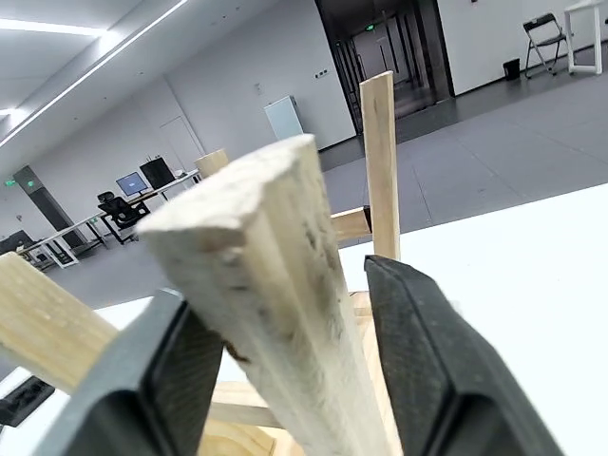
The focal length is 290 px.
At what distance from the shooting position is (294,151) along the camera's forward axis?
0.261 feet

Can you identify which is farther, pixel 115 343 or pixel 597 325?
pixel 597 325

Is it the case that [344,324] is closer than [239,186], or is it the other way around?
[239,186]

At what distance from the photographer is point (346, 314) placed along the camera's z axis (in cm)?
10.8

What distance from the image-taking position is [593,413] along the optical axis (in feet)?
0.580

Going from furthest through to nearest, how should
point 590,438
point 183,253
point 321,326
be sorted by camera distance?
point 590,438 → point 321,326 → point 183,253

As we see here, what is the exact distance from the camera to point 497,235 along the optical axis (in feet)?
1.181

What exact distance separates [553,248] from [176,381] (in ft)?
1.248

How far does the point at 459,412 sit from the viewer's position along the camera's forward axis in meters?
0.055

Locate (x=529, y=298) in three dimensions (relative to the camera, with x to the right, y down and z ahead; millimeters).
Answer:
(209, 50, 266)

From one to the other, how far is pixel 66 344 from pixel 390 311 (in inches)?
4.95

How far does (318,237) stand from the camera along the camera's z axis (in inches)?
3.37

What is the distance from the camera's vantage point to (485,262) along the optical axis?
327 mm

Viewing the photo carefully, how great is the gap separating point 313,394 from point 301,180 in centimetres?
6.4

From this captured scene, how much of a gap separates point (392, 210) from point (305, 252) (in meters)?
0.150

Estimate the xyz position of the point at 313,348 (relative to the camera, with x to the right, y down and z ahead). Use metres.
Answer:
(0.003, 0.029, 0.081)

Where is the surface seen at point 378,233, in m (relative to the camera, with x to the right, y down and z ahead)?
(0.058, -0.009, 0.219)

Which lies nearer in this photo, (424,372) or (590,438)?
(424,372)

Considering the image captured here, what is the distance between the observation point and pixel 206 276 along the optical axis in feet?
0.204

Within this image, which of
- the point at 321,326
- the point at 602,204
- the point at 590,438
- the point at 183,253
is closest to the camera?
the point at 183,253

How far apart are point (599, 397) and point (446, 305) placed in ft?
0.706

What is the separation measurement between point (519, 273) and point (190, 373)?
0.337 meters

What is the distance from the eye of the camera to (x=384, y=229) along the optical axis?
0.216m
